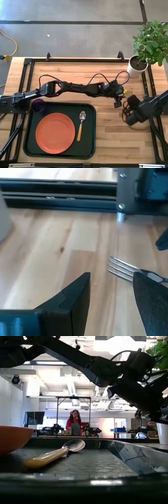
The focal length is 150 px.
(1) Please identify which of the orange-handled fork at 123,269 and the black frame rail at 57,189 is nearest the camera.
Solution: Weighing the orange-handled fork at 123,269 against the black frame rail at 57,189 for camera distance, the nearer is the orange-handled fork.
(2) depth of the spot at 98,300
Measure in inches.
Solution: The depth of the spot at 98,300 is 6.6 in.
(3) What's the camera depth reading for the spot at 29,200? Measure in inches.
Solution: From the look of it, the spot at 29,200 is 11.0 in from the camera.
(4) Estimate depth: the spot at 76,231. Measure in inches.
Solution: The distance between the camera and the spot at 76,231 comes out to 9.6 in.
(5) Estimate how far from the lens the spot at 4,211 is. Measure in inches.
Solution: The distance between the lens and the spot at 4,211 is 9.5 in.
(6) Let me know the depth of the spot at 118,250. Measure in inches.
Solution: The z-distance from the camera to the spot at 118,250 is 8.3 in.
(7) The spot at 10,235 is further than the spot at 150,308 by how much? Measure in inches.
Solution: From the viewpoint, the spot at 10,235 is farther than the spot at 150,308 by approximately 7.0 in.
